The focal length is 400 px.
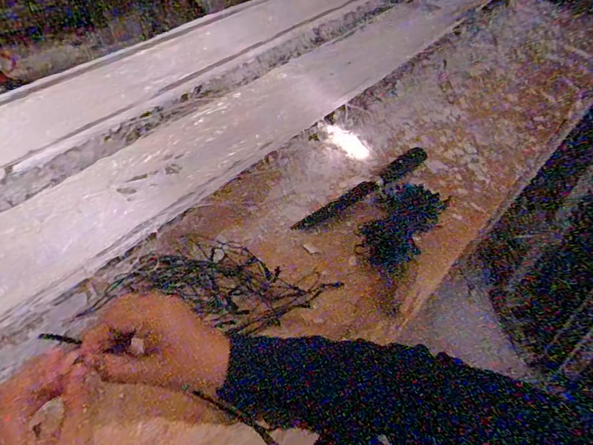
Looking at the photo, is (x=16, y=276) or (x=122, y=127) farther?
(x=122, y=127)

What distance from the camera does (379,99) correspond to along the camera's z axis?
751 mm

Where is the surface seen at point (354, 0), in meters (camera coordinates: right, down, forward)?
(0.130, -0.496, 0.897)

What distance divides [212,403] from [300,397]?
8.7cm

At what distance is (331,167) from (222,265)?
0.248m

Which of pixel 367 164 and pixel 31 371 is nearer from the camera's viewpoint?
pixel 31 371

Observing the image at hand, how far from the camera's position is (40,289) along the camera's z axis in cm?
40.4

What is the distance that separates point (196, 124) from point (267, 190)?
13.7cm

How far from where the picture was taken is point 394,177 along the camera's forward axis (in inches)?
23.86

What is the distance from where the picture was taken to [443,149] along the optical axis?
686 millimetres

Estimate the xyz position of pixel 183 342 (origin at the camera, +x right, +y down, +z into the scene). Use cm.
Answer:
(-12.1, 12.9, 43.0)

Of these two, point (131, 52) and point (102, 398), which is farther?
point (131, 52)

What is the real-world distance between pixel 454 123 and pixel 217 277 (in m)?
0.520

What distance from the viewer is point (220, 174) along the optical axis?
53.3cm

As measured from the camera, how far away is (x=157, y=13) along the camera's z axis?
55.20 inches

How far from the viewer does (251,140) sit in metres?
0.573

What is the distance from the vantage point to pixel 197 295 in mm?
463

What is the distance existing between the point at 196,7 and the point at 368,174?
3.844 feet

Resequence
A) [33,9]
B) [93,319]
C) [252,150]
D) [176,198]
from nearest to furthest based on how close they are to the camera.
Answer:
1. [93,319]
2. [176,198]
3. [252,150]
4. [33,9]

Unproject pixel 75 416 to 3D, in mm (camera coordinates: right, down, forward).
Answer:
(-208, 183, 376)

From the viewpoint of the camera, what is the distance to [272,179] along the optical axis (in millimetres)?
595

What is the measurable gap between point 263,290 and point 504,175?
439 millimetres

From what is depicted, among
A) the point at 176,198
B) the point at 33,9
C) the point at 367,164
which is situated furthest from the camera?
the point at 33,9
